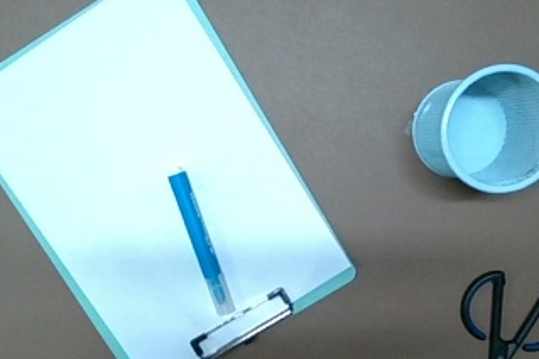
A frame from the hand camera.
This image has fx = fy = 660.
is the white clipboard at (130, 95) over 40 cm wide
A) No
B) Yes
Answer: A
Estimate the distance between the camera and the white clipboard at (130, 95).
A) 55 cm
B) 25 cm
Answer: A
